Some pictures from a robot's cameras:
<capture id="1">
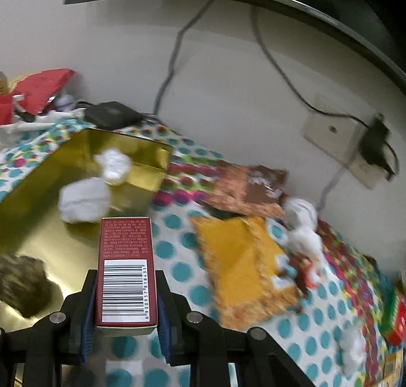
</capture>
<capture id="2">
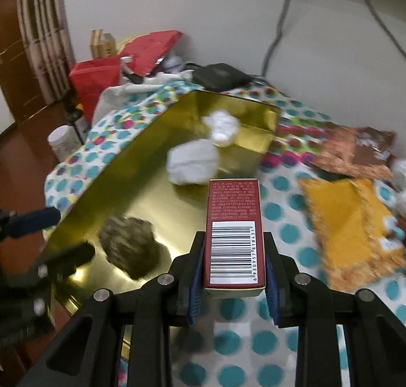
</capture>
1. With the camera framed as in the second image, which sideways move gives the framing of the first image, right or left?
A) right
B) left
A) right
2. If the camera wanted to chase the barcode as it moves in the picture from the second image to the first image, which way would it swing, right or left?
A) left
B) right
A) left
